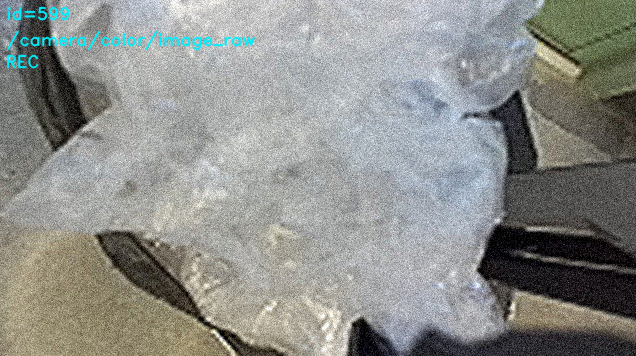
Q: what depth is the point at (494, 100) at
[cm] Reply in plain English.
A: The photo places the point at (494, 100) at a depth of 17.3 cm.
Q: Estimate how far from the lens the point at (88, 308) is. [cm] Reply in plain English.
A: From the viewpoint of this photo, the point at (88, 308) is 50.9 cm away.
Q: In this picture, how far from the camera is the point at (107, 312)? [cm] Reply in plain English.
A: From the viewpoint of this photo, the point at (107, 312) is 51.6 cm away.
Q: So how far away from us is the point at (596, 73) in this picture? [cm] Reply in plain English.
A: The photo places the point at (596, 73) at a depth of 110.9 cm.
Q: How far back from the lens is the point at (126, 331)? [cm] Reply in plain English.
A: As far as I can tell, the point at (126, 331) is 52.5 cm from the camera.
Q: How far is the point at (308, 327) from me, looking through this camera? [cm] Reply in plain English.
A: The point at (308, 327) lies at roughly 15.2 cm from the camera.
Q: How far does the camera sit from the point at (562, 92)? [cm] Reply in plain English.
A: The camera sees the point at (562, 92) at a depth of 114.6 cm.
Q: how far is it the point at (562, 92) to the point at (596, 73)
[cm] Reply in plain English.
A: The direct distance between the point at (562, 92) and the point at (596, 73) works out to 10.6 cm.
